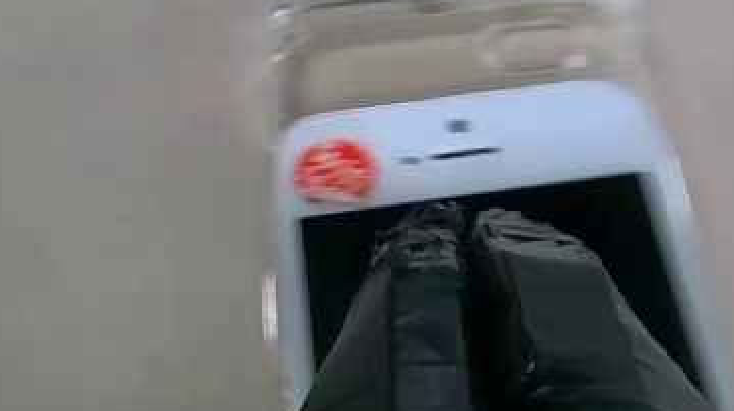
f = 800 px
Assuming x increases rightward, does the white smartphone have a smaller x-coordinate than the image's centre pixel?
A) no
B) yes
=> A)
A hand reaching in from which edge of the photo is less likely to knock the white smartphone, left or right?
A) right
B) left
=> B)
